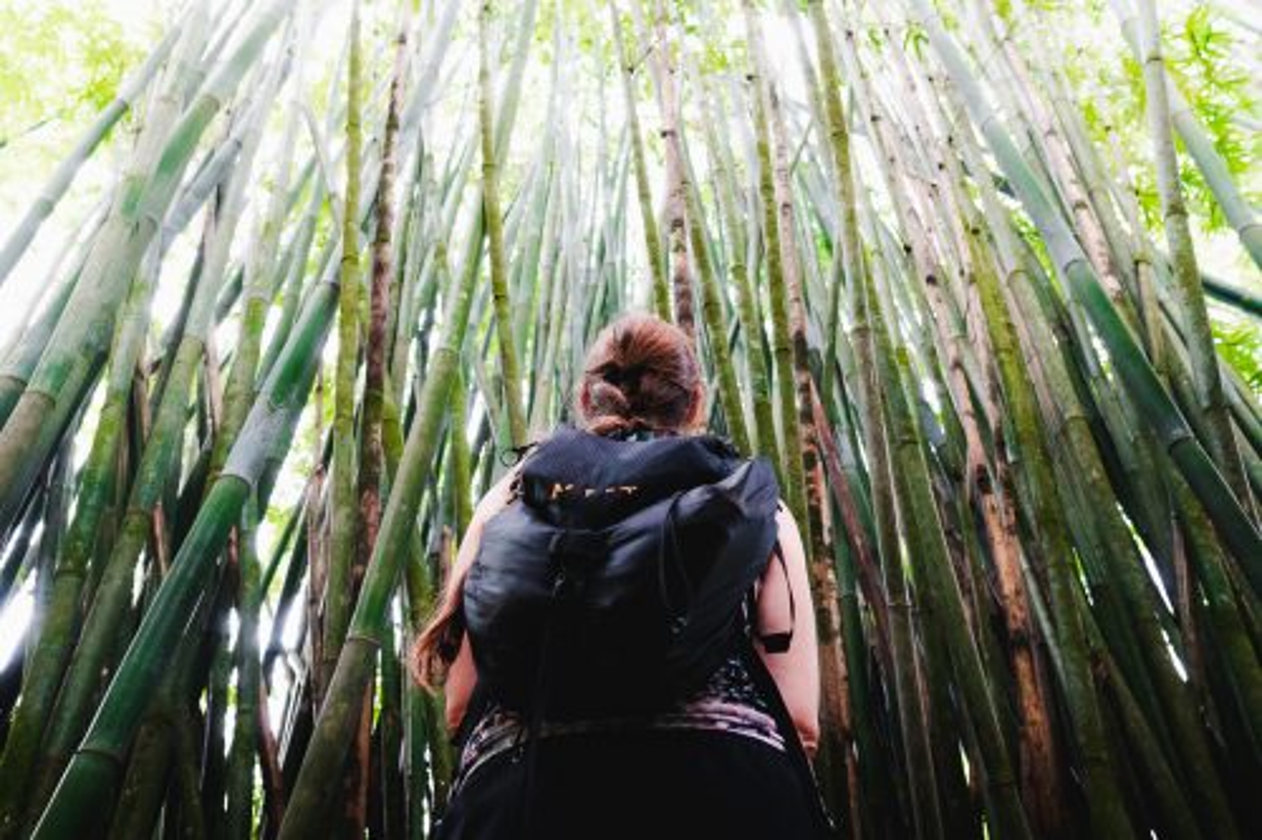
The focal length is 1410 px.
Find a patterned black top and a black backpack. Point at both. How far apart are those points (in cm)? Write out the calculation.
Patterned black top: pixel (690, 712), depth ≈ 168.4 cm
Black backpack: pixel (617, 573), depth ≈ 163.9 cm
Gap across the image ≈ 19.2 cm
Depth gap = 168.4 - 163.9 = 4.5 cm
Total distance = √(gap across the image² + depth gap²) = √(19.2² + 4.5²) = 19.7 cm
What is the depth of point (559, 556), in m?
1.669
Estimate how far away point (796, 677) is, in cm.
184.9
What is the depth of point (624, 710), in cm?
166.0
